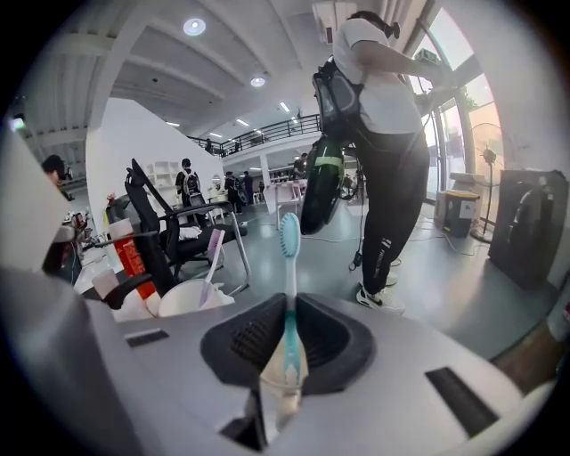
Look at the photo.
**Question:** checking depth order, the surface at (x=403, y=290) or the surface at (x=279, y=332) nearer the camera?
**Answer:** The surface at (x=279, y=332)

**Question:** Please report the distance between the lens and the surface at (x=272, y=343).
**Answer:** 0.081 m

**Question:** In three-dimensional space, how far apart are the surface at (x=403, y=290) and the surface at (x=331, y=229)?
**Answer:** 1.328 m

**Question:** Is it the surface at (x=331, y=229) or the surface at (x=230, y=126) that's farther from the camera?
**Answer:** The surface at (x=230, y=126)

